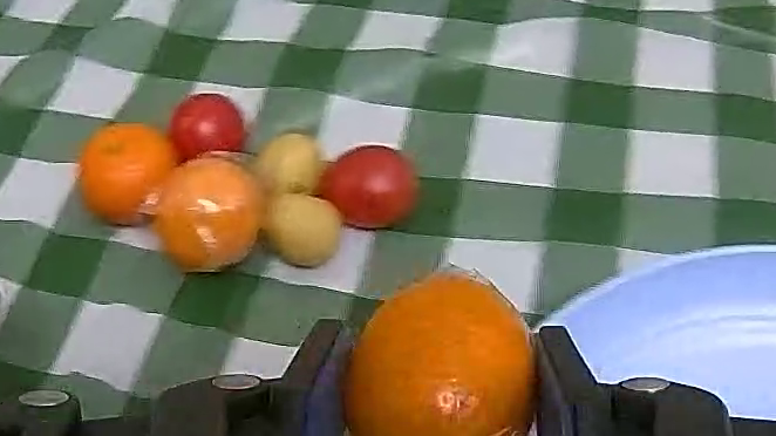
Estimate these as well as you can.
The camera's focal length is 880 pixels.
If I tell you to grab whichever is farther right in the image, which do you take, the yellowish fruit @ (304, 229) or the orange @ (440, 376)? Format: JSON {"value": "the orange"}
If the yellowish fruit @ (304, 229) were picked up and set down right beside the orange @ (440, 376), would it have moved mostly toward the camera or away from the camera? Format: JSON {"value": "toward the camera"}
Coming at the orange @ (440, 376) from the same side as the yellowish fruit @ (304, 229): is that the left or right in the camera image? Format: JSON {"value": "left"}
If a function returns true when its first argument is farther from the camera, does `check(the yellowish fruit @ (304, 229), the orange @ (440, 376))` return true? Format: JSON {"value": "yes"}
